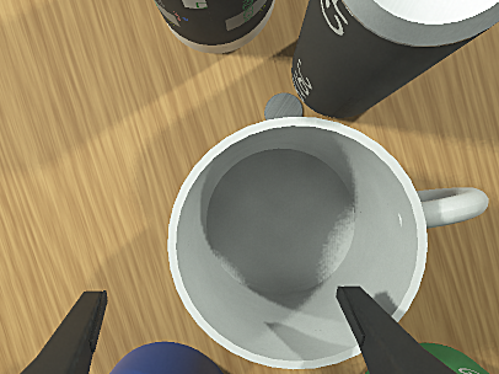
Would you say the mug @ column 301, row 238 is less than 5cm from the gripper's fingertips?
1. No
2. Yes
-> 1
Would you say the can @ column 402, row 10 is less than 20cm from the gripper's fingertips?
1. No
2. Yes
-> 2
Would you say the coin @ column 283, row 106 is less than 22cm from the gripper's fingertips?
1. No
2. Yes
-> 2
